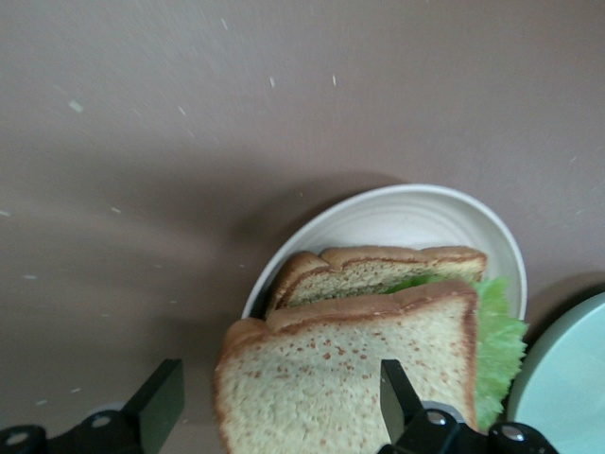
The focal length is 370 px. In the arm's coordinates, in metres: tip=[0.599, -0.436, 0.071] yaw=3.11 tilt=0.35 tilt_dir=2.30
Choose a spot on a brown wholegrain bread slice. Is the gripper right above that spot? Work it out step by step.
Brown wholegrain bread slice: pixel (297, 374)
Going straight down, the gripper lands at: (272, 334)
Gap right in the picture ≈ 0.011 m
Gap up in the picture ≈ -0.023 m
Picture right, in the arm's axes = (cos(yaw), sin(yaw)) = (cos(3.11), sin(3.11)) = (-1.000, 0.032)
Picture up, in the arm's axes = (-sin(yaw), cos(yaw)) = (-0.032, -1.000)
Move = gap right × picture right + gap up × picture up = 0.011 × (-1.000, 0.032) + (-0.023) × (-0.032, -1.000) = (-0.010, 0.023) m
New position = tip + move = (0.599, -0.436) + (-0.010, 0.023) = (0.589, -0.413) m
Length of the move = √((-0.010)² + 0.023²) = 0.025 m
Lined up (within 0.02 m)? 0.025 ≥ 0.02, so no
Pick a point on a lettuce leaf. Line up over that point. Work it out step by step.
Lettuce leaf: pixel (501, 347)
Going straight down, the gripper lands at: (272, 334)
Gap right in the picture ≈ 0.152 m
Gap up in the picture ≈ -0.044 m
Picture right, in the arm's axes = (cos(yaw), sin(yaw)) = (cos(3.11), sin(3.11)) = (-1.000, 0.032)
Picture up, in the arm's axes = (-sin(yaw), cos(yaw)) = (-0.032, -1.000)
Move = gap right × picture right + gap up × picture up = 0.152 × (-1.000, 0.032) + (-0.044) × (-0.032, -1.000) = (-0.151, 0.049) m
New position = tip + move = (0.599, -0.436) + (-0.151, 0.049) = (0.448, -0.387) m
Length of the move = √((-0.151)² + 0.049²) = 0.159 m
Lined up before the move (within 0.02 m)? 0.159 ≥ 0.02, so no
